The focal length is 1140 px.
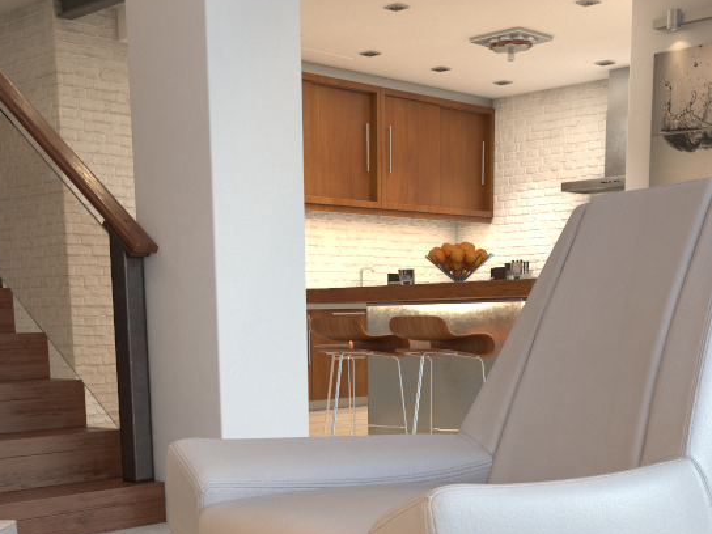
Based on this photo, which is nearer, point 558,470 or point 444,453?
point 558,470

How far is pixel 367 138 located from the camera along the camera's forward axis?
10579mm

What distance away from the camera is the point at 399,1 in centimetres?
833

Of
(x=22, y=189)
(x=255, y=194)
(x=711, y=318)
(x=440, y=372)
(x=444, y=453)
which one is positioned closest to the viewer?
(x=711, y=318)

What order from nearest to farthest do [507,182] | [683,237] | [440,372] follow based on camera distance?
[683,237]
[440,372]
[507,182]

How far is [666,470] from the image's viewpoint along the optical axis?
1.83 m

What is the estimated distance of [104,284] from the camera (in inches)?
176

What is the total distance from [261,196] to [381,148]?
6408mm

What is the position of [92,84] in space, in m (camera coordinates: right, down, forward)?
(-1.95, -1.30, 8.98)

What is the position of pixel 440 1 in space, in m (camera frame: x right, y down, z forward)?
(0.55, -1.69, 8.37)

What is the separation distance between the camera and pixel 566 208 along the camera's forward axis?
11288mm

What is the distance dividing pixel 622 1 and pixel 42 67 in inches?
161

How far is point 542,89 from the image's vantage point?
37.8 ft

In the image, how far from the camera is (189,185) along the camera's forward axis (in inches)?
166

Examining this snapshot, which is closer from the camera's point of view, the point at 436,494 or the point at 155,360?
the point at 436,494

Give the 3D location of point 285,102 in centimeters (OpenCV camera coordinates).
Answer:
(-26, -57, 442)

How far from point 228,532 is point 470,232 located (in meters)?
10.2

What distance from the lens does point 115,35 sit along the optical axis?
361 inches

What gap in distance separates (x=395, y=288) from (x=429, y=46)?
4.24m

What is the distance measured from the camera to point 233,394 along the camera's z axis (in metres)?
4.16

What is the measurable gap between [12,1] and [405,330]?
4825mm

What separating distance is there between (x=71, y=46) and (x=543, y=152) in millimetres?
4663
